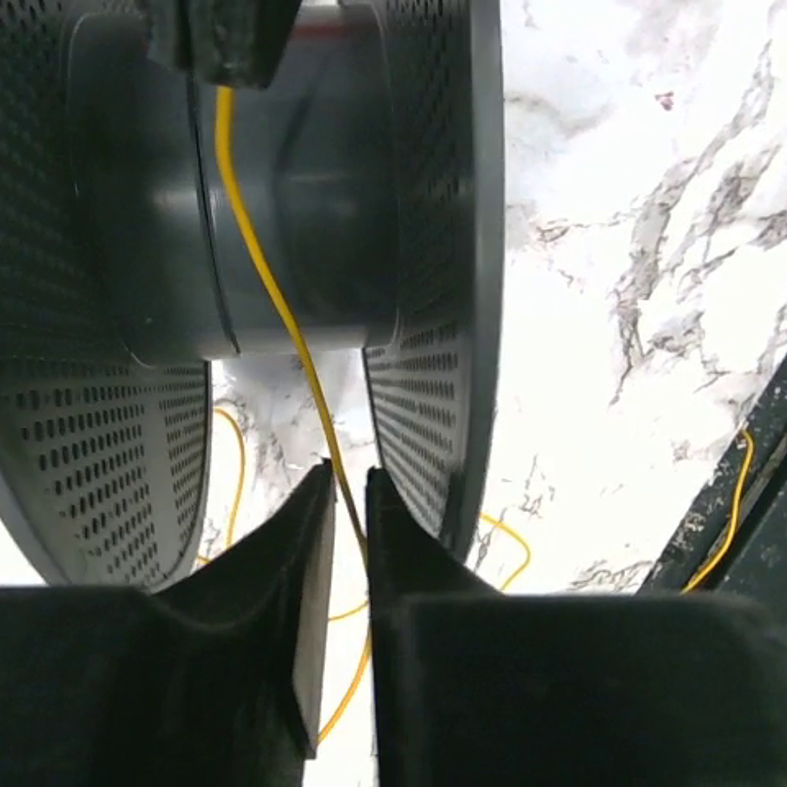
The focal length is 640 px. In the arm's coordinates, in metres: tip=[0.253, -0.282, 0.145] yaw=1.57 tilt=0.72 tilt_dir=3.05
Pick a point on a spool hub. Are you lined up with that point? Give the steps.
Spool hub: pixel (327, 215)
Spot straight below the gripper: (340, 398)
Offset right in the image ≈ -0.004 m
Offset up in the image ≈ 0.060 m
Image right, in the arm's axes = (cos(yaw), sin(yaw)) = (cos(1.57), sin(1.57)) = (0.001, 1.000)
Image up, in the arm's axes = (-sin(yaw), cos(yaw)) = (-1.000, 0.001)
Move = offset right × image right + offset up × image up = -0.004 × (0.001, 1.000) + 0.060 × (-1.000, 0.001) = (-0.060, -0.004) m
Goal = tip + move = (0.253, -0.282) + (-0.060, -0.004) = (0.193, -0.286) m
Length of the move = √((-0.060)² + (-0.004)²) = 0.060 m
Lined up (within 0.02 m)? 0.060 ≥ 0.02, so no
